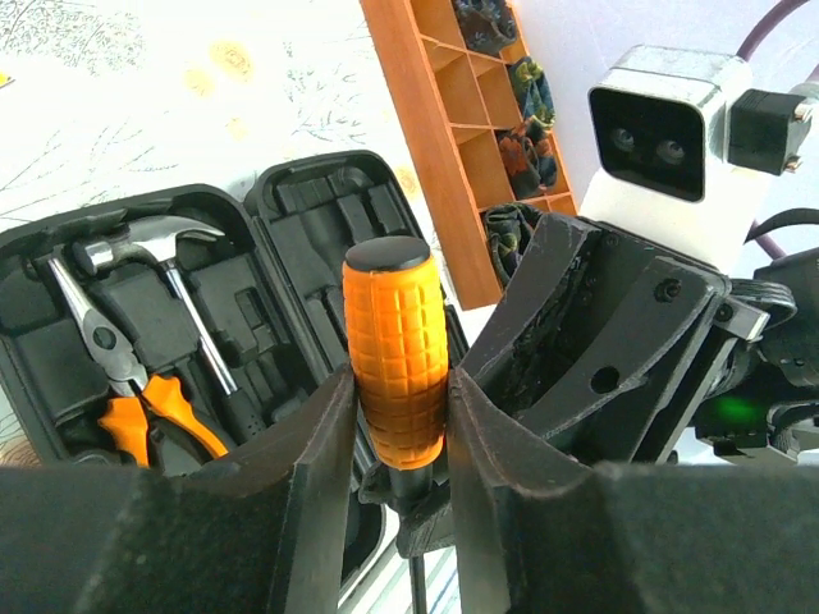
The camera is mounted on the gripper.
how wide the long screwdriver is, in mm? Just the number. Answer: 24
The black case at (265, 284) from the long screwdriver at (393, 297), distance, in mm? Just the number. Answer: 207
